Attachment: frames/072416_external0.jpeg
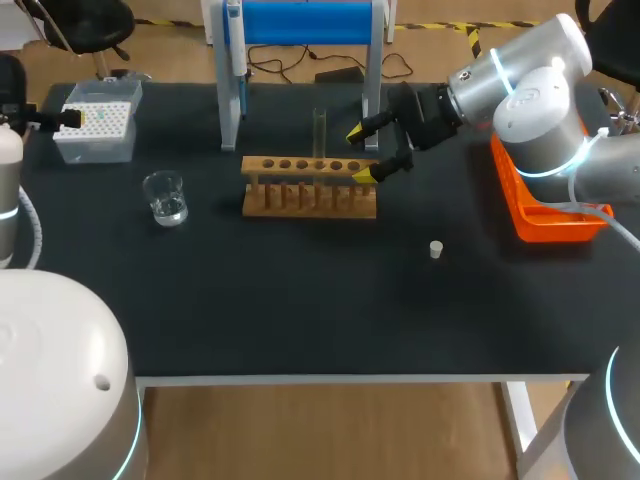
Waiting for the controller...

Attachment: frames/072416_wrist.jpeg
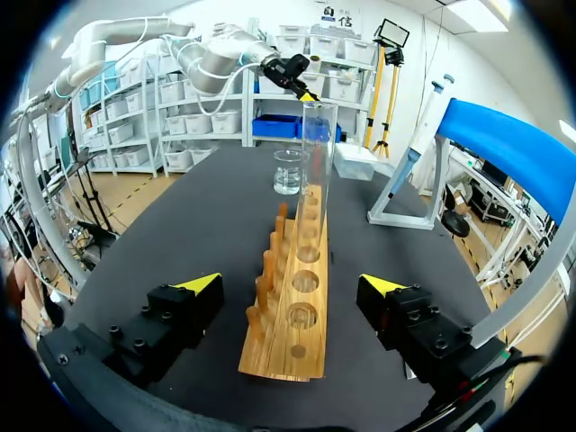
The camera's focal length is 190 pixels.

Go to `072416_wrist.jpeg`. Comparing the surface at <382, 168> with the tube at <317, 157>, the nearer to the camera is the tube at <317, 157>.
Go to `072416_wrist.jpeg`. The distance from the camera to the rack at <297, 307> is 12.4 cm.
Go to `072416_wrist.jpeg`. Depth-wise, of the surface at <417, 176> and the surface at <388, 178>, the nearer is the surface at <388, 178>.
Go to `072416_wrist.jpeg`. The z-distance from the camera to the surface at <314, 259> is 15.9 cm.
